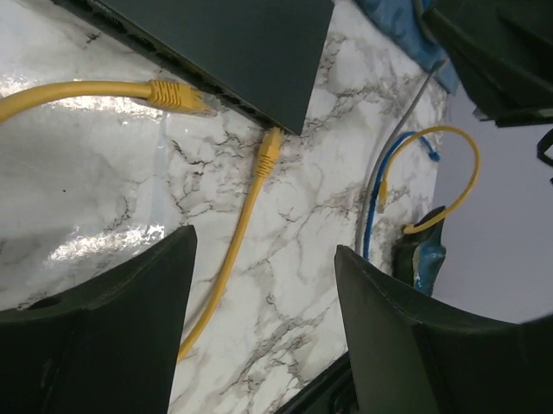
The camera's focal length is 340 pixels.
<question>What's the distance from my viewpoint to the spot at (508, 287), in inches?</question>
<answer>Approx. 25in.</answer>
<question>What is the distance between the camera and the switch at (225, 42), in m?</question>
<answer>Approx. 0.17m.</answer>
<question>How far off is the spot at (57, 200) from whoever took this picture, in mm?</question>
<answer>Approx. 146mm.</answer>
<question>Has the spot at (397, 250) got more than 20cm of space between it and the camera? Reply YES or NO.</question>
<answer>YES.</answer>
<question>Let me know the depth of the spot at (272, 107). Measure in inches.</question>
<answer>Approx. 8in.</answer>
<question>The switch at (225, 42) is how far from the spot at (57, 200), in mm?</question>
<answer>Approx. 109mm.</answer>
